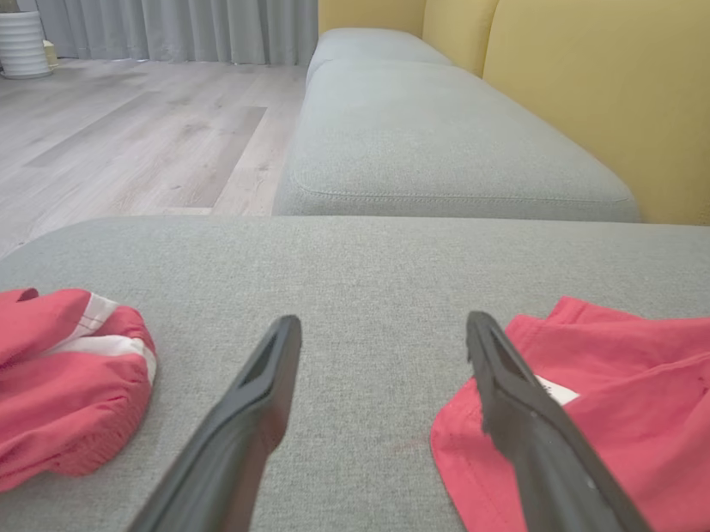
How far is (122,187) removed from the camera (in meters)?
1.39

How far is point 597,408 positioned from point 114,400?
234mm

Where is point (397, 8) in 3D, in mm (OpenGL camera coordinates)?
(256, 1519, -2521)

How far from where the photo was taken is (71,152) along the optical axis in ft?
5.40

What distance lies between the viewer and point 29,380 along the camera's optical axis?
19.4cm

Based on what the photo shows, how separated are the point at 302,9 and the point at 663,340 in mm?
3757

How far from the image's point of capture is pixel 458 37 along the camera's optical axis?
1.75 m

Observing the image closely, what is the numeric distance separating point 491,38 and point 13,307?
1.56 m

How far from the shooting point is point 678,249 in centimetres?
38.4

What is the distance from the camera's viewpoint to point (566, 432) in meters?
0.07

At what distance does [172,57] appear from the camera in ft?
11.37

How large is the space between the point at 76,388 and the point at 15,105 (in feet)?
8.79

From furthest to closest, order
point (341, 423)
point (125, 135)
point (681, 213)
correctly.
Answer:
point (125, 135) → point (681, 213) → point (341, 423)

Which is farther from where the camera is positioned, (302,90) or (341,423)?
(302,90)

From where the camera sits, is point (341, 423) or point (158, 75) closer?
point (341, 423)

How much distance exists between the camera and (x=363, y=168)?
24.28 inches

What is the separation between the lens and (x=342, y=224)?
42.9 cm

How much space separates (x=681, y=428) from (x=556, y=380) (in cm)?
6.2

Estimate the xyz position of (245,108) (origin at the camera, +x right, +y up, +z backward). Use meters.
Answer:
(-0.567, 0.824, -2.281)

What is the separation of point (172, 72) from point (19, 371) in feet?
11.07

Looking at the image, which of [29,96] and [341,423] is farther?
[29,96]

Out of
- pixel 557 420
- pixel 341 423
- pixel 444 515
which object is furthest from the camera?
pixel 341 423

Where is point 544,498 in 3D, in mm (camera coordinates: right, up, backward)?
(30, -36, -61)
